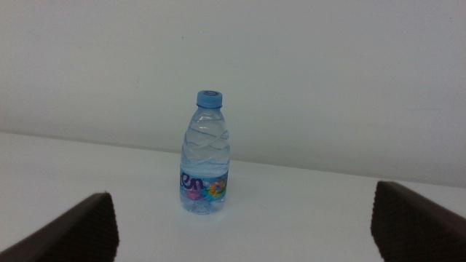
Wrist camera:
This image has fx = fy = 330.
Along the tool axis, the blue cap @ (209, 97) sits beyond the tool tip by 11 in.
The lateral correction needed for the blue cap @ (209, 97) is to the left.
